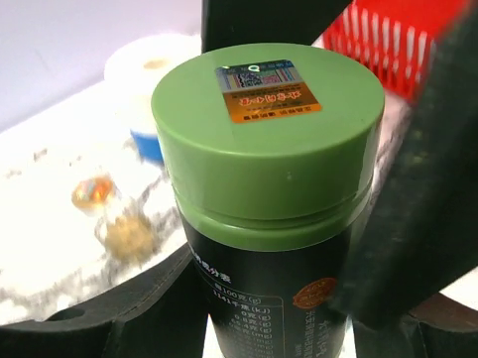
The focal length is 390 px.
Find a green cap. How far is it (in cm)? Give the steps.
Pixel: (268, 126)
Edges: (158, 131), (378, 131)
Size in pixels = 378 - 158 = 220 px
Physical size: about 4.1 cm
Depth = focal length * physical size / size in pixels = 390 * 4.1 / 220 = 7.3 cm
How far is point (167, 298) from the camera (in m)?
0.092
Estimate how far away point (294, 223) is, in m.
0.077
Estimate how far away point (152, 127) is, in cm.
43.1
